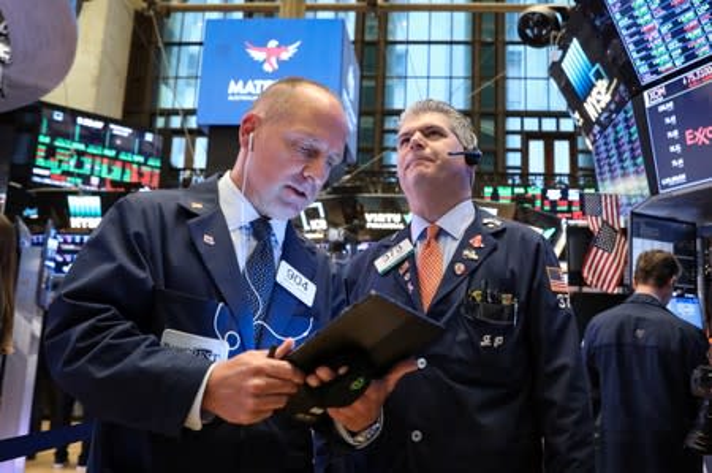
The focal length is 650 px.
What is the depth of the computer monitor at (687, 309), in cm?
495.7
